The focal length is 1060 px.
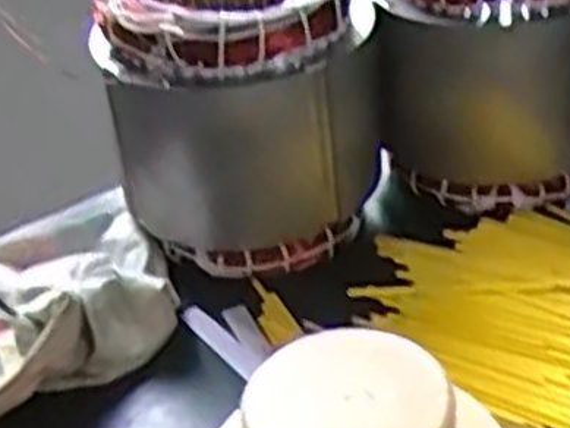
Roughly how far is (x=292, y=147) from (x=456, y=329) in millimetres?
133

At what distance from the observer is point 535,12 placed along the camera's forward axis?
0.582m

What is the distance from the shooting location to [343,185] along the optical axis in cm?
60.6

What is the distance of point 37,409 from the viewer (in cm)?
54.1

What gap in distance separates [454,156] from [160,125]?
177mm

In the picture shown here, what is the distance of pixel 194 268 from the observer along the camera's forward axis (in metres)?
0.630

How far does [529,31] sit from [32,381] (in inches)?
12.79

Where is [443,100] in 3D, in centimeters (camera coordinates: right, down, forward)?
(9.3, -6.7, 62.6)

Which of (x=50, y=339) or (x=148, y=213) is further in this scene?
(x=148, y=213)

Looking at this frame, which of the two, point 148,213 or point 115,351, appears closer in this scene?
point 115,351

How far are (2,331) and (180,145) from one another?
0.462 ft

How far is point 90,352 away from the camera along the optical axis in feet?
1.809

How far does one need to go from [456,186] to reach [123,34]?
21.7 cm

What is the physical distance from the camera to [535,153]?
0.628m

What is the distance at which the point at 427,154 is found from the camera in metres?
0.649

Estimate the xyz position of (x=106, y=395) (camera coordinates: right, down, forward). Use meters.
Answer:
(-0.093, 0.095, 0.557)

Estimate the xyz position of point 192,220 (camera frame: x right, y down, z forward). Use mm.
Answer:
(-53, 4, 618)

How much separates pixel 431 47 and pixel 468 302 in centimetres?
15.7

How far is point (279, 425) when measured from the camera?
0.351m

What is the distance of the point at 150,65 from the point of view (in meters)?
0.584

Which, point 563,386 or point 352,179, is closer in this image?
point 563,386
